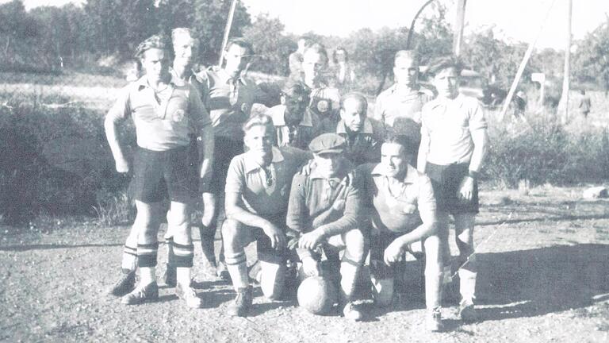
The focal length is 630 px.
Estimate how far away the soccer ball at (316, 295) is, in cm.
476.6
